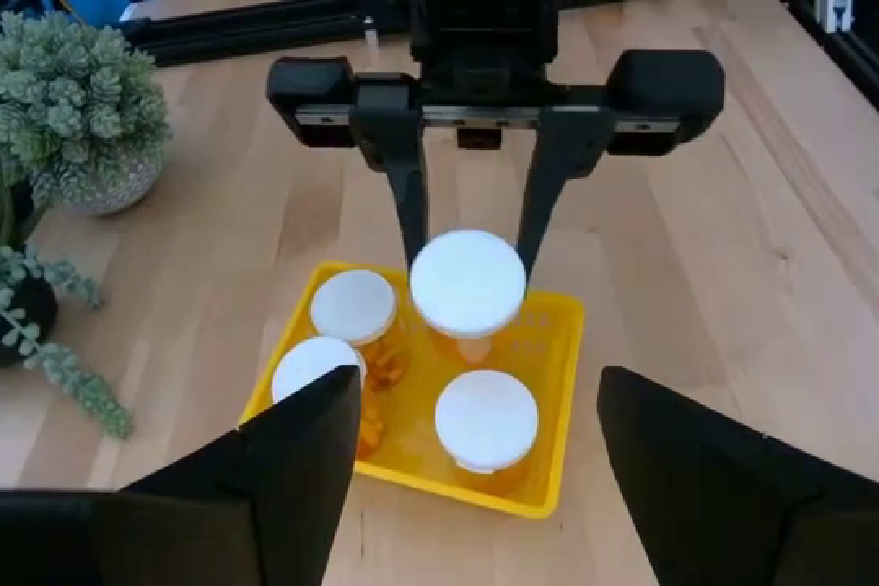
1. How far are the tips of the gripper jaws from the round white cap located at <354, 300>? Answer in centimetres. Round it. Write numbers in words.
seventeen centimetres
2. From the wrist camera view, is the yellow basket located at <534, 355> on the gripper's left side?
no
